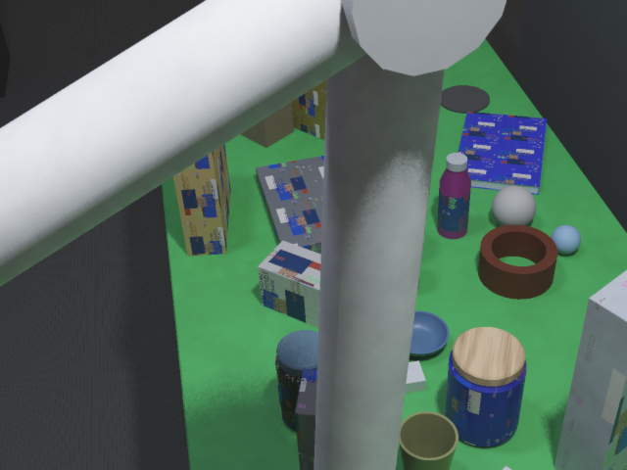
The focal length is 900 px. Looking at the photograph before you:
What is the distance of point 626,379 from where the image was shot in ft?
2.891

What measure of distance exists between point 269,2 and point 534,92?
166.6 cm

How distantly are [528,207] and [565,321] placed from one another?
19.6 cm

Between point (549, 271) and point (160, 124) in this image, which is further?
point (549, 271)

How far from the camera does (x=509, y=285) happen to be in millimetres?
1246

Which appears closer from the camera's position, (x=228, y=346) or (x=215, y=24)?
(x=215, y=24)

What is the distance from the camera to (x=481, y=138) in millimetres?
1540

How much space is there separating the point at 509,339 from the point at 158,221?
1755mm

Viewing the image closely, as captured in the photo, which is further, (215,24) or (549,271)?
(549,271)

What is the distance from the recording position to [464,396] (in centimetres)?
102.2

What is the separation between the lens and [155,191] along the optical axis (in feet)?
9.057

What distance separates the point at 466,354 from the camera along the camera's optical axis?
3.347 ft

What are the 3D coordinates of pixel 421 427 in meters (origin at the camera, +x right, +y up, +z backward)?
(0.123, -0.219, -1.024)

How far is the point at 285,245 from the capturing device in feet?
4.122

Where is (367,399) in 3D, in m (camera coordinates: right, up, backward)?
(0.042, -0.127, -0.692)

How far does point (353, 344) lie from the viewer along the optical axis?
0.657 meters

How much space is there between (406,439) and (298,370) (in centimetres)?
14.4
